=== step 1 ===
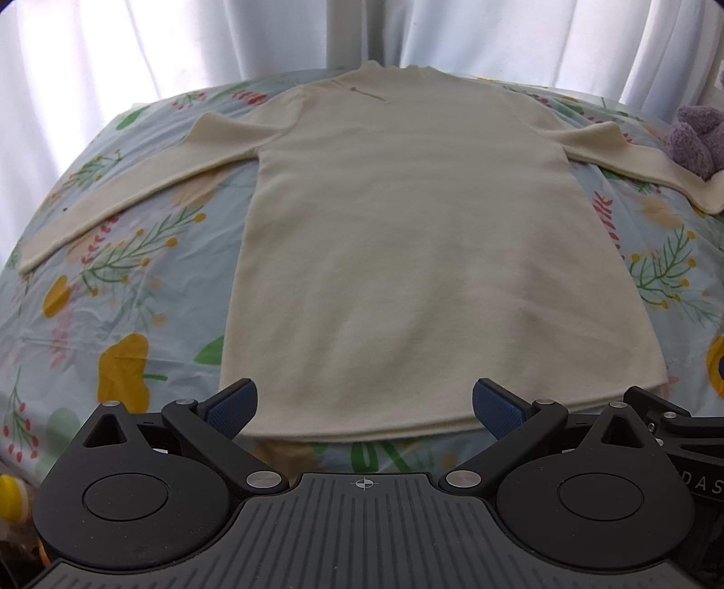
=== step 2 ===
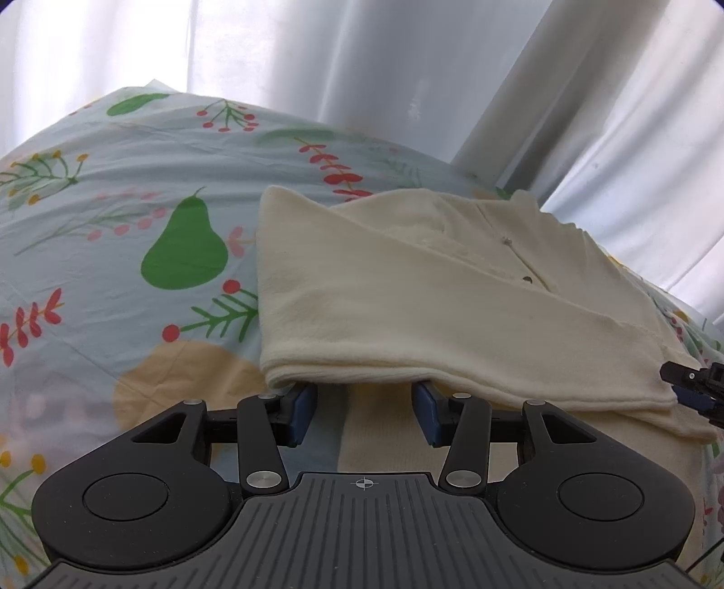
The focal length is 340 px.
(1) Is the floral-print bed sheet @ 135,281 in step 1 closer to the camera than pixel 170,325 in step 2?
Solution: No.
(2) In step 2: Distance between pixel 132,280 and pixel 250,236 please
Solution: 8.5cm.
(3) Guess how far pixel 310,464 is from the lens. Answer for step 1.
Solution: 20.0cm.
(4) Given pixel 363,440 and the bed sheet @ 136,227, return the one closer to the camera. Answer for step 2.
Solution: Pixel 363,440.
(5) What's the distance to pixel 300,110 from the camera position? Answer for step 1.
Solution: 41.5cm.
